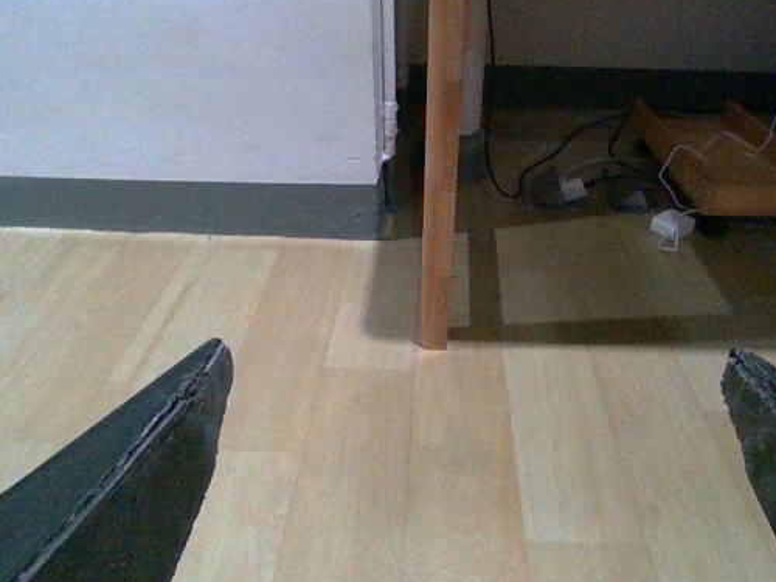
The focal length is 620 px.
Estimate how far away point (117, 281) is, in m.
1.008
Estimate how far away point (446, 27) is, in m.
0.661
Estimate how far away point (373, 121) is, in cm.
100.5
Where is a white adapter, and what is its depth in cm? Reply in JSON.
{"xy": [668, 224], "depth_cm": 113.9}
